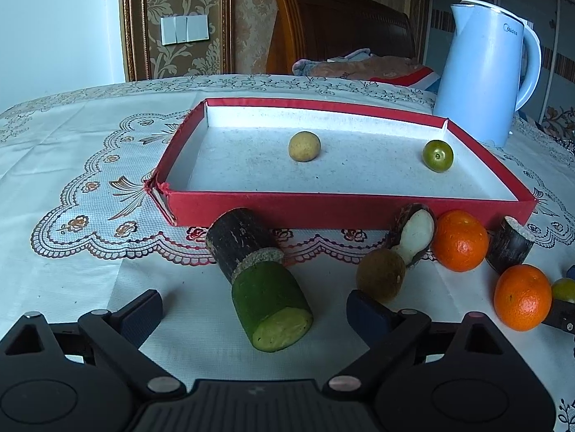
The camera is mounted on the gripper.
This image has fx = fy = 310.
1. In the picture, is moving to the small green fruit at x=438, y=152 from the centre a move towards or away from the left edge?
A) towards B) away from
B
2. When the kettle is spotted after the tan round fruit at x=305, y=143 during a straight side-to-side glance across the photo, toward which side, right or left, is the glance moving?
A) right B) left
A
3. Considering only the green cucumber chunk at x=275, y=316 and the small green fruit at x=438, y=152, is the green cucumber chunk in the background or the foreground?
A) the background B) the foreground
B
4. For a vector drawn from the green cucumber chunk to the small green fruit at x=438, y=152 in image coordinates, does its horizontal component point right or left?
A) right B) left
A
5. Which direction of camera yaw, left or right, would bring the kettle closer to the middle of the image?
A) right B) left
A
